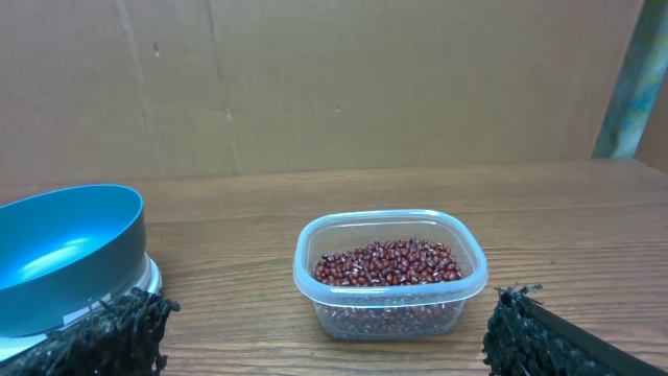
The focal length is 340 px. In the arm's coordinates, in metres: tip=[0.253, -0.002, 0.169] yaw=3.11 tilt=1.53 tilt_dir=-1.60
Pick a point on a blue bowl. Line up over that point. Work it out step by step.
Blue bowl: at (73, 233)
Spot straight below the gripper: below the image
Offset right in the image ≈ -0.291 m
Offset up in the image ≈ 0.232 m
Image right, in the arm's axes = (cos(yaw), sin(yaw)) = (cos(3.11), sin(3.11)) = (-1.000, 0.032)
Image up, in the arm's axes = (-sin(yaw), cos(yaw)) = (-0.032, -1.000)
Move = offset right · image right + offset up · image up = -0.291 · (-1.000, 0.032) + 0.232 · (-0.032, -1.000) = (0.284, -0.241) m
New position = tip + move = (0.253, -0.002) + (0.284, -0.241) = (0.537, -0.243) m
Distance to move = √(0.284² + (-0.241)²) = 0.372 m
Lined up before moving (within 0.02 m)? 0.372 ≥ 0.02, so no
